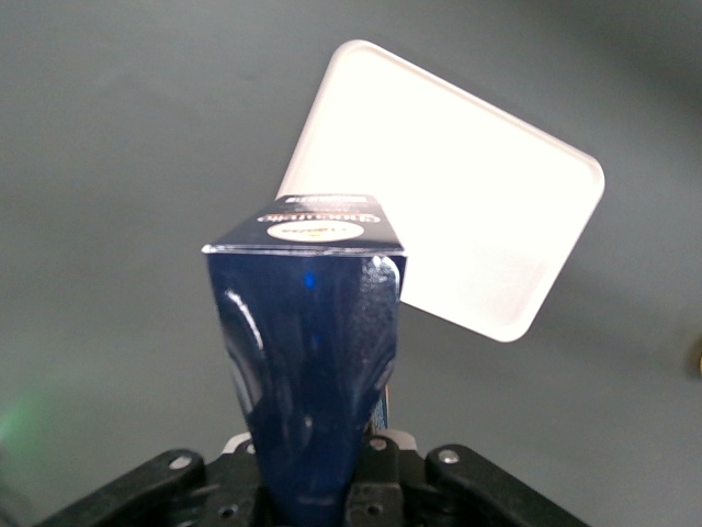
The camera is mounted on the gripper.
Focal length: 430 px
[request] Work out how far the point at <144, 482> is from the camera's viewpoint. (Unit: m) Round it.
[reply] 0.10m
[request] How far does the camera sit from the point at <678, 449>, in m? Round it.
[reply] 0.61m
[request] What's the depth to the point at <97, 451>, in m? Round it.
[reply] 0.55m
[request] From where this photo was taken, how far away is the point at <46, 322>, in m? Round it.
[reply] 0.51m
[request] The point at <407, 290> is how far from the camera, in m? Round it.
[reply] 0.53m
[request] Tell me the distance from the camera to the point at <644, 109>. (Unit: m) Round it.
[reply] 0.51m
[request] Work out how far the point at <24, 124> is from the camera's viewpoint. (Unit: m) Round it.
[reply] 0.46m
